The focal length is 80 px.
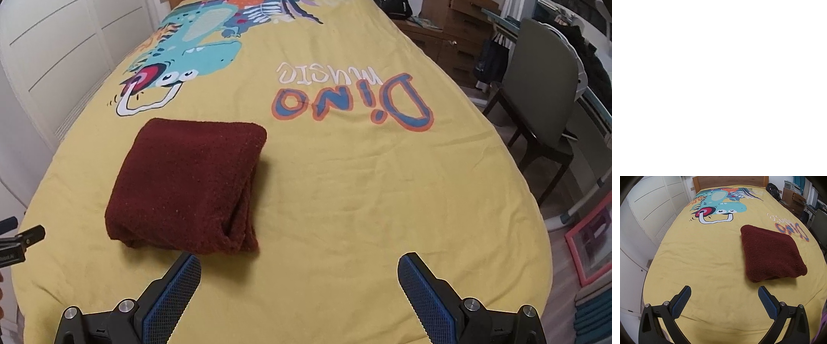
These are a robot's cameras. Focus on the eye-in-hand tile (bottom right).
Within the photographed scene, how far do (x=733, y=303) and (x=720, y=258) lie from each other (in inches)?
7.27

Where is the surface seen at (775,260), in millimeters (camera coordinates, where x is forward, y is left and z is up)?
(226, -172, 11)

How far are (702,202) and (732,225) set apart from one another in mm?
702

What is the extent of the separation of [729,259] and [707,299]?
0.18 meters

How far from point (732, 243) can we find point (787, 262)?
25.6cm

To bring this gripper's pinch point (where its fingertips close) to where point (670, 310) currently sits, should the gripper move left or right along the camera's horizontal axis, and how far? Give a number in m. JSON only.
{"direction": "left", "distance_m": 0.055}

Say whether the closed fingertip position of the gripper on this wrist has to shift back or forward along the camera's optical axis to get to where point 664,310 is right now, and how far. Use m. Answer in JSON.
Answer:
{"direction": "back", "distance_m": 0.080}

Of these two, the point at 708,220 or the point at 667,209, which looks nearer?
the point at 708,220

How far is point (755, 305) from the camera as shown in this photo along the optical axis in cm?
23.6

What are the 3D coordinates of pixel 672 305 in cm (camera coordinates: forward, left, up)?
(6.1, 5.4, -4.4)

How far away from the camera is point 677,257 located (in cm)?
37.3

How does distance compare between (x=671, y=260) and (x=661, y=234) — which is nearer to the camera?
(x=671, y=260)

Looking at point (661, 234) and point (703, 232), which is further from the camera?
point (661, 234)

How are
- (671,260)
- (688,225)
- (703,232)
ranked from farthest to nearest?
(688,225) → (703,232) → (671,260)

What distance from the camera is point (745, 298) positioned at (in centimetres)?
25.3

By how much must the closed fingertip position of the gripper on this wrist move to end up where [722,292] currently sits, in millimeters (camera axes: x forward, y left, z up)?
(141, 5, -68)

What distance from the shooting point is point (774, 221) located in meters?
0.44

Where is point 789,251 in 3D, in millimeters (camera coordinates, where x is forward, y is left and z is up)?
(231, -256, 47)

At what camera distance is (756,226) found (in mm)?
307

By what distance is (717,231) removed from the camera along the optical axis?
415 mm

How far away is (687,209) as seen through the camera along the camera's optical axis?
715 millimetres

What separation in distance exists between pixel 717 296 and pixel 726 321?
101 mm

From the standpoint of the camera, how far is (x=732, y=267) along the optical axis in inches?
12.24

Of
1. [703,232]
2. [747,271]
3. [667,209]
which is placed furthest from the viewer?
[667,209]

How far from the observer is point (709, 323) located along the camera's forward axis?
22.0 centimetres

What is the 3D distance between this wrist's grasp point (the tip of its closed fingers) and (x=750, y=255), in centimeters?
15.9

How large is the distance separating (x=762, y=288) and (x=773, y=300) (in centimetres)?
3.1
